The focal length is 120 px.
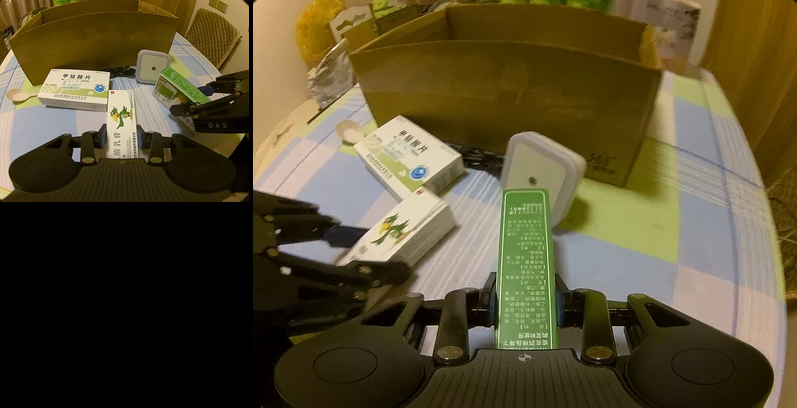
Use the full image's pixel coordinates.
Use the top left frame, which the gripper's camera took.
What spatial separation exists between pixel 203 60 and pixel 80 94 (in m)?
0.400

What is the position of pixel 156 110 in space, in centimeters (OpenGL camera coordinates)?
(5.7, -1.9, -19.4)

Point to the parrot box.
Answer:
(122,118)

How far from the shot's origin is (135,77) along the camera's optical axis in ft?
0.773

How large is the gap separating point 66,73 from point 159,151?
0.629ft

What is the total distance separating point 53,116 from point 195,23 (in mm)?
1034

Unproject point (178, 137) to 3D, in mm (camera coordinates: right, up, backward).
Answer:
(45, -30, -82)

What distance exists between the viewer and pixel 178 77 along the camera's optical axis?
0.167 meters

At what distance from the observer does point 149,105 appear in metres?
0.199

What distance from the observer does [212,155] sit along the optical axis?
5.1cm

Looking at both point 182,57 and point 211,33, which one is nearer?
point 182,57

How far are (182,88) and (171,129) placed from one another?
69 millimetres

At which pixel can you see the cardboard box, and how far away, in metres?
(93, 51), 0.194 metres

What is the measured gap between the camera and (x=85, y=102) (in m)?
0.165

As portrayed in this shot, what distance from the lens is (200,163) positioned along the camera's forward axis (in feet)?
0.156

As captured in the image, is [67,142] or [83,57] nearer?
[67,142]

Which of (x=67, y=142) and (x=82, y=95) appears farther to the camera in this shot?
(x=82, y=95)

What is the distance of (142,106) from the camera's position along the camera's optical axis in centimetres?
19.7

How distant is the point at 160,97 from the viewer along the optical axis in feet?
0.646
